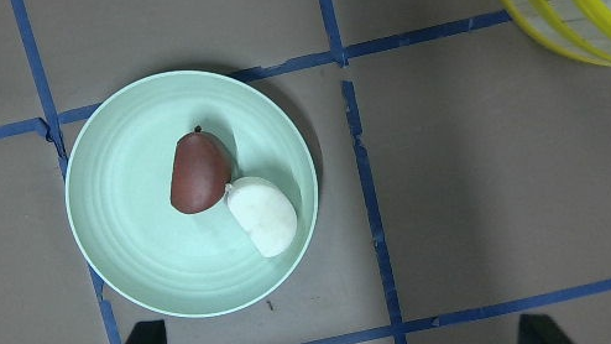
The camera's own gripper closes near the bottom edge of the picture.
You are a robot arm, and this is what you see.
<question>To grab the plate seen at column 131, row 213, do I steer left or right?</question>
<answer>Left</answer>
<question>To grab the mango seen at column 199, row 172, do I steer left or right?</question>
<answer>Left</answer>
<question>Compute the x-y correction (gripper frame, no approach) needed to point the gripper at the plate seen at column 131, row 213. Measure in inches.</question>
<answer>6 in to the left; 2 in down</answer>
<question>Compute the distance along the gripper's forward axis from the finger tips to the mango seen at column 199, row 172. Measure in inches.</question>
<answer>11 in</answer>
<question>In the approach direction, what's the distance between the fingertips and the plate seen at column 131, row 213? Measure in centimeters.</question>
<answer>32 cm</answer>
